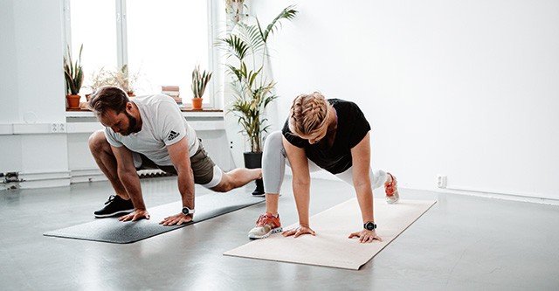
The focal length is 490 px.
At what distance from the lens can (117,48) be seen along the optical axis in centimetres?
543

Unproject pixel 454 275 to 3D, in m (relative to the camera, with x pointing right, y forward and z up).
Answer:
(0.68, 1.89, -0.50)

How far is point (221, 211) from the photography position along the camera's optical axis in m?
3.24

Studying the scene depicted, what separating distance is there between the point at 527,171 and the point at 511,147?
0.70 feet

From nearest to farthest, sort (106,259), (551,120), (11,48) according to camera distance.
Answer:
(106,259) → (551,120) → (11,48)

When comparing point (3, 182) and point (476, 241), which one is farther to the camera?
point (3, 182)

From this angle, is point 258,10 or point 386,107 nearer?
point 386,107

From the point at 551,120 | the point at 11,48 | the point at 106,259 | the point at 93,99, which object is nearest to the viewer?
the point at 106,259

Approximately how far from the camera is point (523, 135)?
3.58 m

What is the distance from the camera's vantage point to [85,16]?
17.1 ft

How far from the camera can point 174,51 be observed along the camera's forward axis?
5.90 m

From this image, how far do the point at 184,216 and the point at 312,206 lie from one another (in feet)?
3.21

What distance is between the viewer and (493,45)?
370 cm

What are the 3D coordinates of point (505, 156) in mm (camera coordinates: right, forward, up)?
(1708, 3689, -86)

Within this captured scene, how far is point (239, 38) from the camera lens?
5.62 m

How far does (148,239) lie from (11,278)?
2.36ft

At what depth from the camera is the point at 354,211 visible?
3.20 metres

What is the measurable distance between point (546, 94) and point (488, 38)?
61 centimetres

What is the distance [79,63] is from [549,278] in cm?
457

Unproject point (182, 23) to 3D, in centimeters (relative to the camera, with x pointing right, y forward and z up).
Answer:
(-118, 598, 150)

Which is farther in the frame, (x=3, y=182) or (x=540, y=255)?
(x=3, y=182)

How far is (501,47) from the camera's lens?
366 cm

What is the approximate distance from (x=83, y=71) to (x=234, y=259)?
3.74 metres
